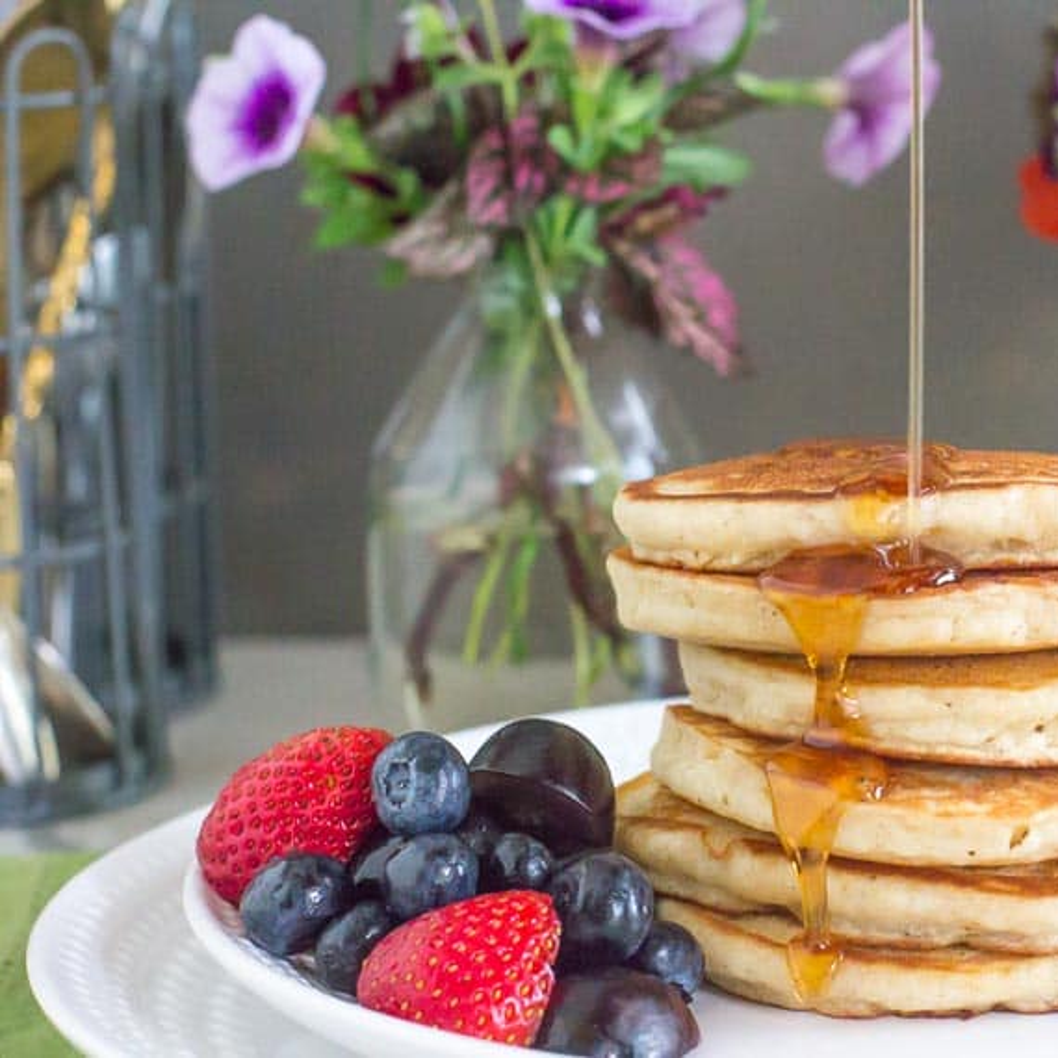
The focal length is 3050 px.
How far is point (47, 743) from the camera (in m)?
0.657
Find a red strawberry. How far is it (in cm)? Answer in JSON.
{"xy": [470, 967], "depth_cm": 45.0}
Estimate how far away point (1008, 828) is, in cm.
47.5
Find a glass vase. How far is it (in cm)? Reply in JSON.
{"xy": [516, 509], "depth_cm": 65.7}
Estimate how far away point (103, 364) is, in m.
0.675
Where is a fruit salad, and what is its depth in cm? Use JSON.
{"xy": [457, 886], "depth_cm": 47.4}
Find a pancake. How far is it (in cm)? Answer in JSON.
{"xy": [967, 893], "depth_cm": 47.7}
